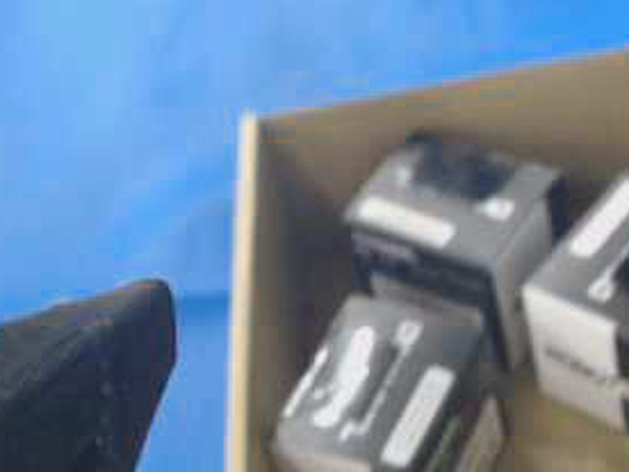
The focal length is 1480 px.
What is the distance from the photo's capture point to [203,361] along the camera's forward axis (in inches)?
20.92

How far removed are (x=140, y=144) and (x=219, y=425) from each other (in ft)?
0.527

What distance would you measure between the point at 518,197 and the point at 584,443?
0.082m

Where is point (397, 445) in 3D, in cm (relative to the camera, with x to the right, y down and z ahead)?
(2.3, 5.9, 41.2)

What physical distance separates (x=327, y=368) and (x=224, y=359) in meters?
0.097

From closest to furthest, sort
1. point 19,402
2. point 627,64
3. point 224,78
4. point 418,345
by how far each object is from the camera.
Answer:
point 19,402 < point 418,345 < point 627,64 < point 224,78

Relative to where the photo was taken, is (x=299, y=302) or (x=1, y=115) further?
(x=1, y=115)

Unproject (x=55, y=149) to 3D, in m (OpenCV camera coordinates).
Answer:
(-0.109, -0.037, 0.635)

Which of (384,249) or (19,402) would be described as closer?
(19,402)

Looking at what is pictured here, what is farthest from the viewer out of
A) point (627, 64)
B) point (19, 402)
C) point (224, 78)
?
point (224, 78)

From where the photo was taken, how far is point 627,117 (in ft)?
1.685

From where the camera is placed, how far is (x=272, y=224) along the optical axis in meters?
0.501

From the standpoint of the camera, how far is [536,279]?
0.455 metres

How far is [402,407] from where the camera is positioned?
42.1 cm

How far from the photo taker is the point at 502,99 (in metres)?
0.507

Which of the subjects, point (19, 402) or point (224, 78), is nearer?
point (19, 402)

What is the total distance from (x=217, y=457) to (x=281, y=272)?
66 millimetres

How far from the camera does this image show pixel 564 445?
0.471 metres

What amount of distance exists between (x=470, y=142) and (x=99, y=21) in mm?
242

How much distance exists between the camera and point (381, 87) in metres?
0.617

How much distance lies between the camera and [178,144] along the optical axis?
620 mm

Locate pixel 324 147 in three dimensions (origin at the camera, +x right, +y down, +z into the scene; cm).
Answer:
(0.4, -3.1, 52.1)

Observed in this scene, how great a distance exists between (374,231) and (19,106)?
238 mm
